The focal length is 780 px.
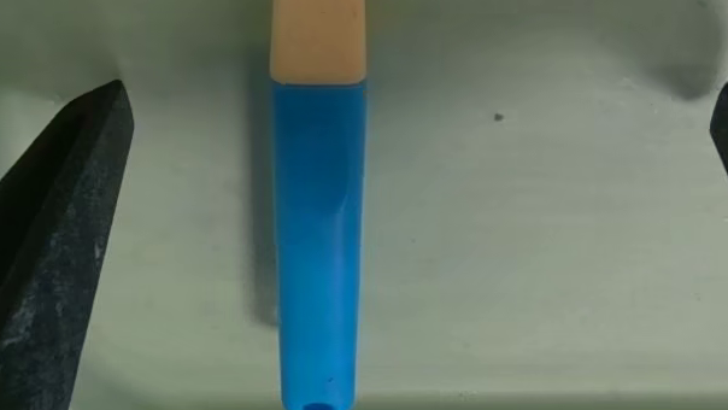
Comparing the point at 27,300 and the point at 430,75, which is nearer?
the point at 27,300

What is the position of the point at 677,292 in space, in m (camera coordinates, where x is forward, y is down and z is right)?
(0.163, 0.018, 0.065)

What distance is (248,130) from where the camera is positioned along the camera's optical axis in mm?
132

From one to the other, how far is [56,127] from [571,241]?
97mm

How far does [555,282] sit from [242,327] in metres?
0.07

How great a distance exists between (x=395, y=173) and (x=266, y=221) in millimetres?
26

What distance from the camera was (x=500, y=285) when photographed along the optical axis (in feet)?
0.53

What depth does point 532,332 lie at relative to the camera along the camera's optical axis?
171mm

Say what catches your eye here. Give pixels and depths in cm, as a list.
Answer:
- blue handle [318,186]: 12.1 cm

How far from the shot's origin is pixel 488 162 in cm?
13.9

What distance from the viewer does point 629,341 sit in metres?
0.17

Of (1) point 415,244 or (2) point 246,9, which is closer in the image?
(2) point 246,9

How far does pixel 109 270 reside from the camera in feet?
0.51

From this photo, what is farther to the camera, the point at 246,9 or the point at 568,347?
the point at 568,347

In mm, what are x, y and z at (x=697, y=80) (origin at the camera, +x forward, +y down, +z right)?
(128, -21, 55)

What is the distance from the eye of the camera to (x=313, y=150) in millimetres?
117

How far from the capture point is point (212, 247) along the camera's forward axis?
15.1cm

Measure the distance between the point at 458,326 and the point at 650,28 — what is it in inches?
2.99
